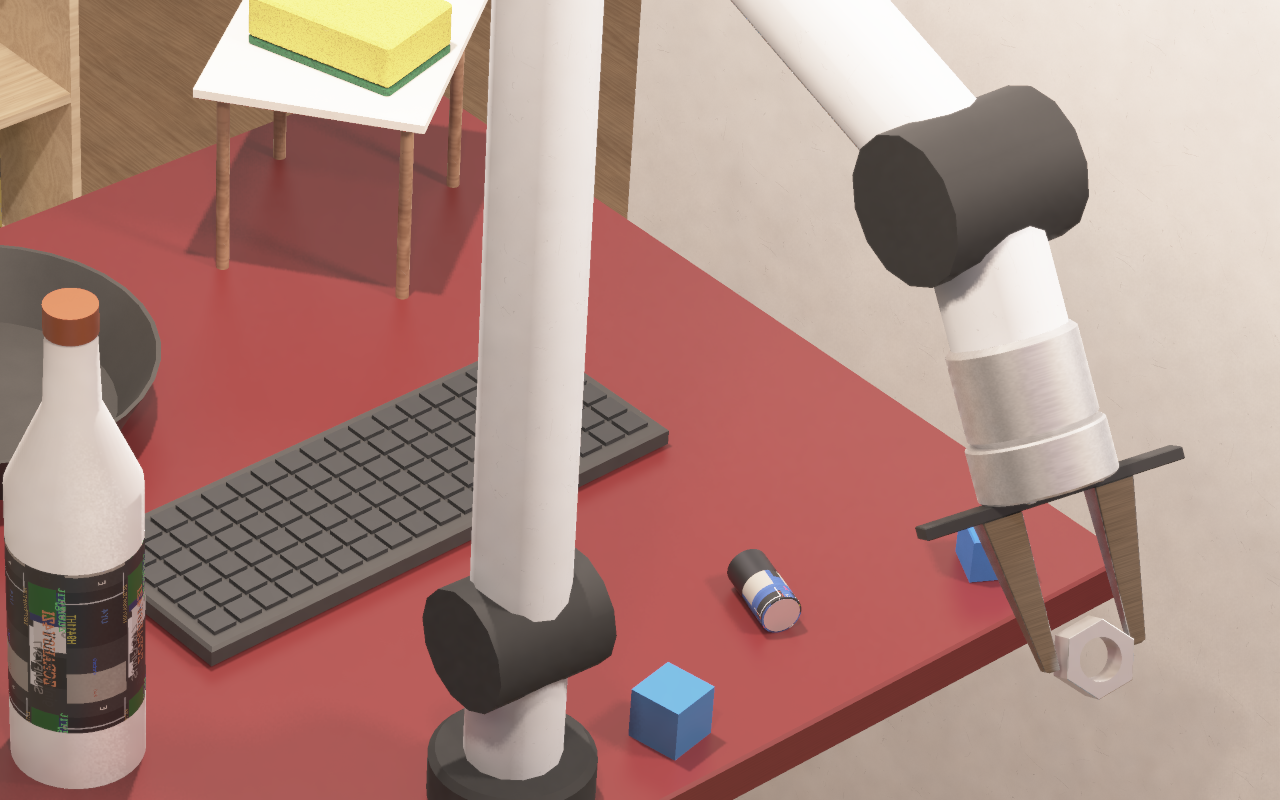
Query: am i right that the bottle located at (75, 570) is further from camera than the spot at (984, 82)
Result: No
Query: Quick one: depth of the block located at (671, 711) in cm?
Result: Roughly 260 cm.
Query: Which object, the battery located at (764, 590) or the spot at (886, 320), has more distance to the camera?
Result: The spot at (886, 320) is the farther one.
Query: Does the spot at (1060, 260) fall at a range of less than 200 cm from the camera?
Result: No
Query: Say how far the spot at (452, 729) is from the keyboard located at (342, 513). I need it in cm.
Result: Roughly 24 cm.
